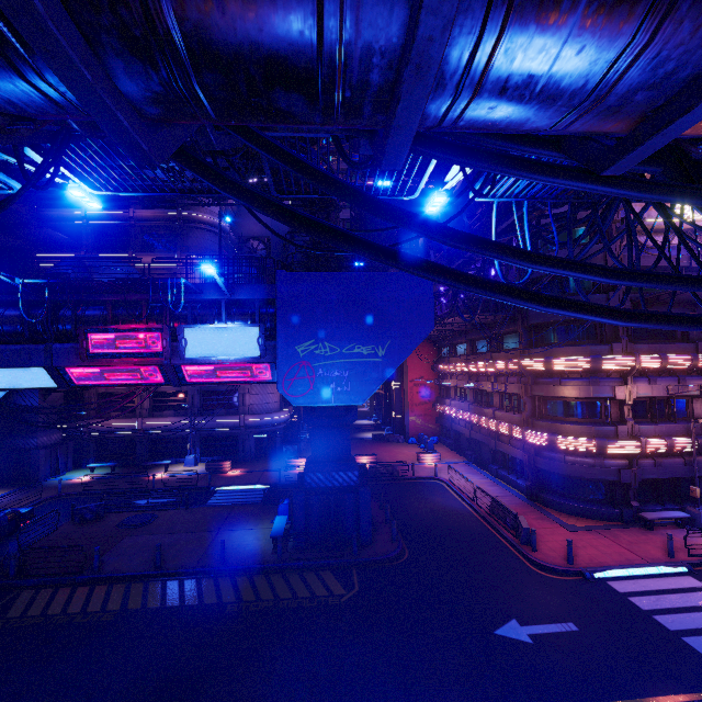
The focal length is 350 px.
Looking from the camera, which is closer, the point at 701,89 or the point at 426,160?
the point at 701,89

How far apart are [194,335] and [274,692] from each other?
500 inches

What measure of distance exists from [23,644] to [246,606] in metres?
7.30

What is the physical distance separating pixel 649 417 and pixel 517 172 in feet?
83.0

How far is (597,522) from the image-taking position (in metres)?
19.9

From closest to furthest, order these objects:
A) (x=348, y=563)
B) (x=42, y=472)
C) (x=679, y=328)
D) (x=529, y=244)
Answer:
(x=679, y=328)
(x=529, y=244)
(x=348, y=563)
(x=42, y=472)

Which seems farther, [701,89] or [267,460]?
[267,460]

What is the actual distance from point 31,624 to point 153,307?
12806 mm

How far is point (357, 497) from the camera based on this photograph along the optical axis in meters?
18.2

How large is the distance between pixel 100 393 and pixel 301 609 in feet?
106

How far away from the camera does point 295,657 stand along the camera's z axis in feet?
36.7

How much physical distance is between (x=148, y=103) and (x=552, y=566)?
20.2 m

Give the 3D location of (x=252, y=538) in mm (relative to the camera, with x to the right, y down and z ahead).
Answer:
(-5301, 10098, 18953)

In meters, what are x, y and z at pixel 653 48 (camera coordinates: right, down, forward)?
(1.43, -1.43, 1.66)

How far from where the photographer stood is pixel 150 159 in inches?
83.0

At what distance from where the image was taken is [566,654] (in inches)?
437

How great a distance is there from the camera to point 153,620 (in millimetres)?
13039

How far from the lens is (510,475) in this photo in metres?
26.6

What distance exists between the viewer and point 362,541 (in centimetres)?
1791

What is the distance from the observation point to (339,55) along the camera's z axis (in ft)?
5.37

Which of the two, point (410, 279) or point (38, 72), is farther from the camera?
point (410, 279)

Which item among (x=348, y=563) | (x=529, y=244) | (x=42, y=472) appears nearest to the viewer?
(x=529, y=244)

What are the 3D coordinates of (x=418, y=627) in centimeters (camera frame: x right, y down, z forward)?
(238, 975, 1236)
